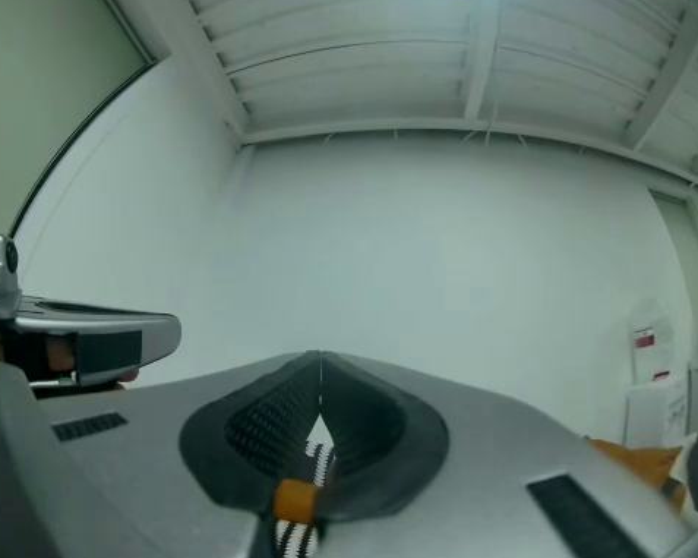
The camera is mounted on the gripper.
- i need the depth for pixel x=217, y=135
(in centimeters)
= 122.9
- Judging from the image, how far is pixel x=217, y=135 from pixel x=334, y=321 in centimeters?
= 152.9
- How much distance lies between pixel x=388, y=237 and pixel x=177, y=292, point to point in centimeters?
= 132.9
